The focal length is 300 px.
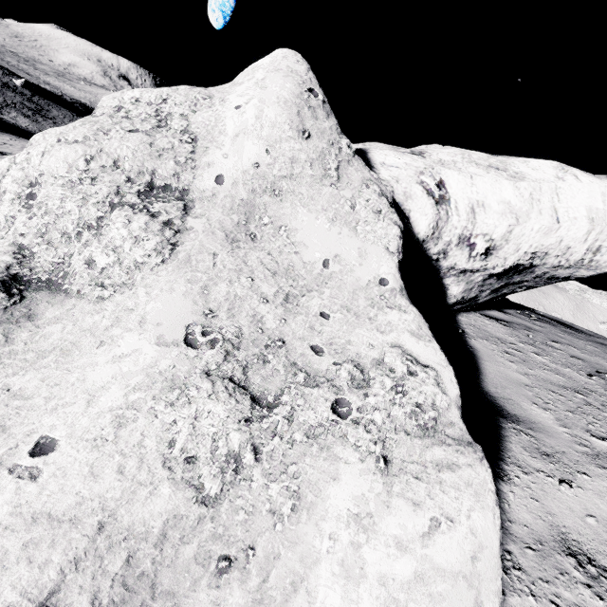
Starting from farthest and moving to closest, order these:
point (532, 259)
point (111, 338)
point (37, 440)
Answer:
point (532, 259) → point (111, 338) → point (37, 440)

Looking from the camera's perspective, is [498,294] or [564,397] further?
[498,294]

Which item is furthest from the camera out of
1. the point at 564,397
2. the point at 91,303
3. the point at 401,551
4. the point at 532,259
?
the point at 532,259

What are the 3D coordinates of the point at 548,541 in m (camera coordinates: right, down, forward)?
(1.29, 1.25, 1.59)

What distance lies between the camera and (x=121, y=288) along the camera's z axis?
173cm

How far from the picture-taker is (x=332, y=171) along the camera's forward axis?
7.44ft

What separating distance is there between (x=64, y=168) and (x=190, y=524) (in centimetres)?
211

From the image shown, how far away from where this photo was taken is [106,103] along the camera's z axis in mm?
2291

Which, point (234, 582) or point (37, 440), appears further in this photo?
point (37, 440)

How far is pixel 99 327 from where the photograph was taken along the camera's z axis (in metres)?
1.58

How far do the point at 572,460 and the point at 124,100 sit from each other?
415 cm

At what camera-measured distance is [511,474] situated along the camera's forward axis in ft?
6.37

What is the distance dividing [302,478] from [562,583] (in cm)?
138

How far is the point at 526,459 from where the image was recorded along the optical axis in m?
2.06

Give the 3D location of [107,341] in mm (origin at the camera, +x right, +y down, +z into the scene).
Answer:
(-980, 192, 1519)

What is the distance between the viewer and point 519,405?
8.68ft

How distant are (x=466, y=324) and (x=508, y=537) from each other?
330 cm

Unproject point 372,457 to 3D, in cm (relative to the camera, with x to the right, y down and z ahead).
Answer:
(29, 66, 129)

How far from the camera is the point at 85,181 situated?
1.89 meters

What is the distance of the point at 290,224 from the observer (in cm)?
215

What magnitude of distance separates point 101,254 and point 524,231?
409cm

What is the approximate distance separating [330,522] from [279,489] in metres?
0.23
